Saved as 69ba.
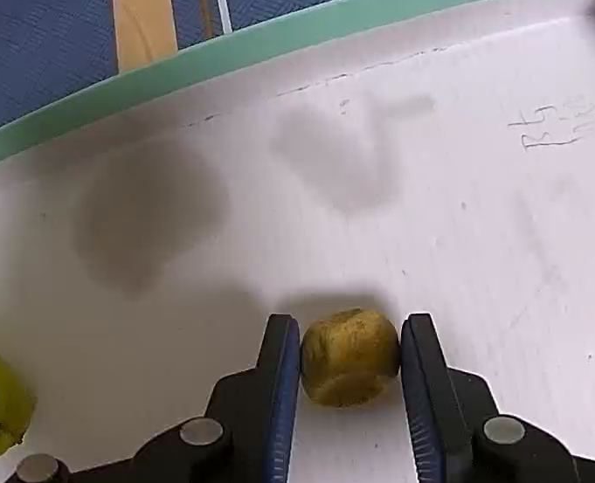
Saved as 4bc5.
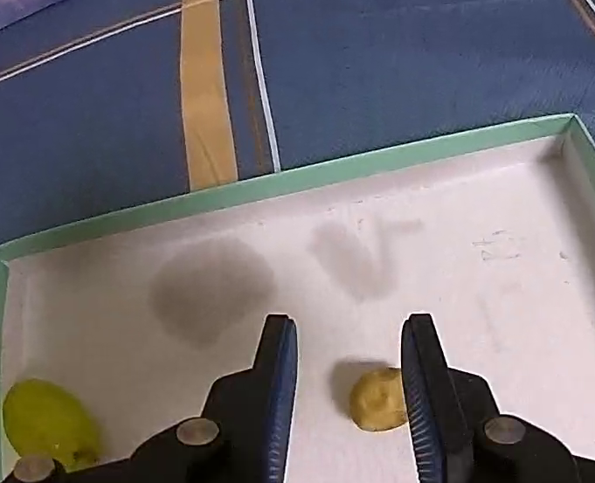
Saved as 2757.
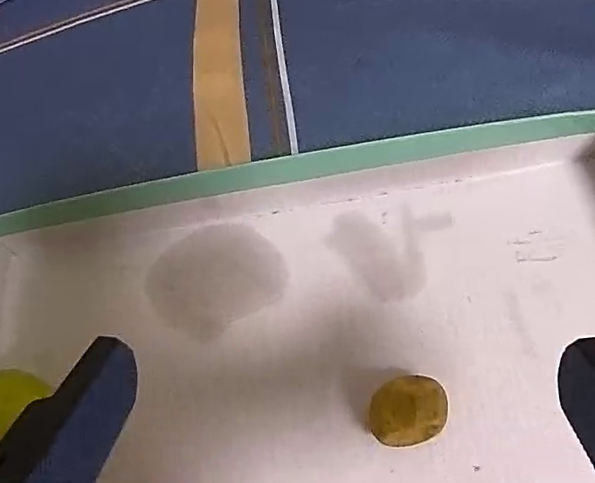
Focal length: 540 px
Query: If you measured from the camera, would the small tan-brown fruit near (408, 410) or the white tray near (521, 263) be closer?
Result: the small tan-brown fruit
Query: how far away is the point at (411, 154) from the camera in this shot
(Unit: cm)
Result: 20.2 cm
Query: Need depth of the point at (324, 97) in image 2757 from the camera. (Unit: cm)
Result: 24.2 cm
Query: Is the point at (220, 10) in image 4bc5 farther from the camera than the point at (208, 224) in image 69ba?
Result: yes
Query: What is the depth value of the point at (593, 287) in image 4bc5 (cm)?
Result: 19.9 cm
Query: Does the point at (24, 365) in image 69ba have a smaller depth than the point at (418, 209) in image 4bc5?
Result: yes
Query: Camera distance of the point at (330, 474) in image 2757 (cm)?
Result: 17.5 cm
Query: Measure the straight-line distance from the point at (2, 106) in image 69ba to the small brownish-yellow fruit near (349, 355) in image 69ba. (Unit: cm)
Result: 18.2 cm
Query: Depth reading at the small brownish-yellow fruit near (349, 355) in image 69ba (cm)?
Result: 11.9 cm
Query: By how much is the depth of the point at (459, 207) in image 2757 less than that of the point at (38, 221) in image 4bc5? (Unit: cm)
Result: 6.9 cm
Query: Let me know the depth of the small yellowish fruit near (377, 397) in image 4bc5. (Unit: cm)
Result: 18.3 cm
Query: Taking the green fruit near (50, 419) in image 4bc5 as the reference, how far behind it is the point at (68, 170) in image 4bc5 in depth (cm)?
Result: 9.2 cm
